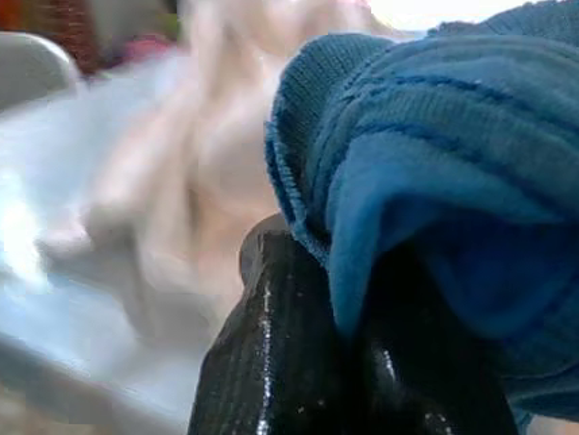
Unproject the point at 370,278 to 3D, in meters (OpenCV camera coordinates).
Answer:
(0.010, 0.007, 0.066)

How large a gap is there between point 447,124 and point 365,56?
0.089 feet

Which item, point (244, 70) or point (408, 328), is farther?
point (244, 70)

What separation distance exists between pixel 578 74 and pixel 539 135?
1.8 centimetres

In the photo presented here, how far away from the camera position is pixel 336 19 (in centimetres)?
28.3

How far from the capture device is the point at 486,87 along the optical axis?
61mm

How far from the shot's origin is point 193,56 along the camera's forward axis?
266 mm

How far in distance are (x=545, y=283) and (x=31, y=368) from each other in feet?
0.777

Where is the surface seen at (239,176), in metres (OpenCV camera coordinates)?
(-0.021, -0.017, 0.230)

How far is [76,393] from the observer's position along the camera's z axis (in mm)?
228

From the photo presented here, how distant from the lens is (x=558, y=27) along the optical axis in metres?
0.085

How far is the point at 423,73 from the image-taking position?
6.7 centimetres

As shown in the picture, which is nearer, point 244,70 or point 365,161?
point 365,161

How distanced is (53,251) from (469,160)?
26.4cm

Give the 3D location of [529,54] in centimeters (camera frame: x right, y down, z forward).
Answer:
(3.0, -2.1, 7.1)

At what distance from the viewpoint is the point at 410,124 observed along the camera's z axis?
0.063 meters

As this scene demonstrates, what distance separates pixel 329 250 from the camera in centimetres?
7.0

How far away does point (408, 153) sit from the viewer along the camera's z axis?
0.062 metres

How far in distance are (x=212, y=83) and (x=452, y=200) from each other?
20.9 cm

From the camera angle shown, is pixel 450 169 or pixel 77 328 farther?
pixel 77 328
